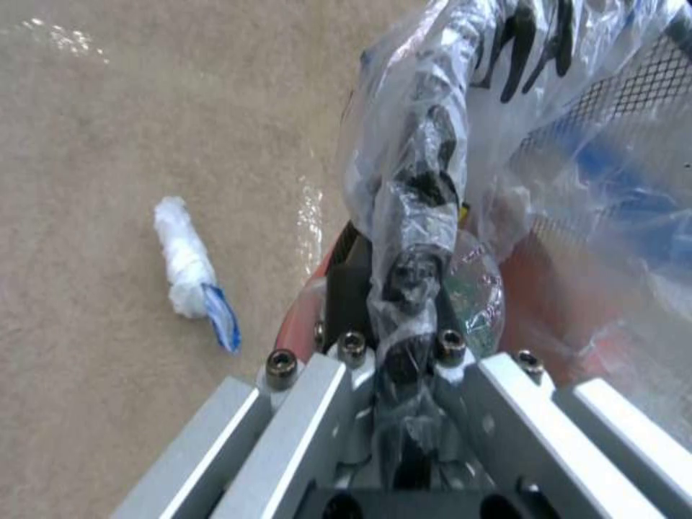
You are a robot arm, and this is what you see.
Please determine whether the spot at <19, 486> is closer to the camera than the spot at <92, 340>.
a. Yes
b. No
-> a.
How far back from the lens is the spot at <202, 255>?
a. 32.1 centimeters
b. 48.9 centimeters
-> b.
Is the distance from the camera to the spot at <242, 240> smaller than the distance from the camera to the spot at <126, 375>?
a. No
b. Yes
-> a.
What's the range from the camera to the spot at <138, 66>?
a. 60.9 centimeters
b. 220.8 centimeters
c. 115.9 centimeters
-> a.
